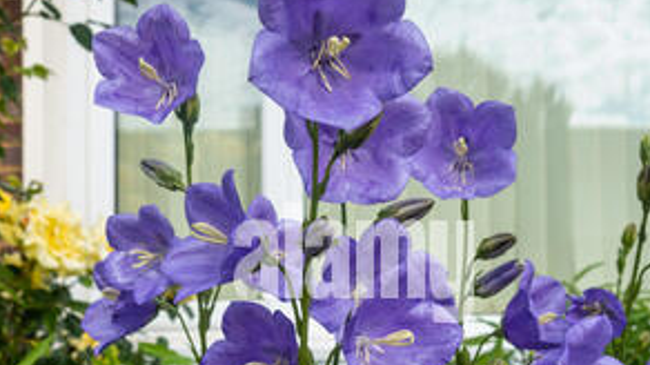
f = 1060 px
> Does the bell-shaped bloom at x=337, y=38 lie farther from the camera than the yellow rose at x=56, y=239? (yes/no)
no
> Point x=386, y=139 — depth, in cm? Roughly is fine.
approximately 34 centimeters
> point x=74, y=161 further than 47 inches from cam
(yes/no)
no
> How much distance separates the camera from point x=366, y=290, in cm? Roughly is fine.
approximately 33 centimeters
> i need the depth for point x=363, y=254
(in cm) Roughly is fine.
approximately 32 centimeters
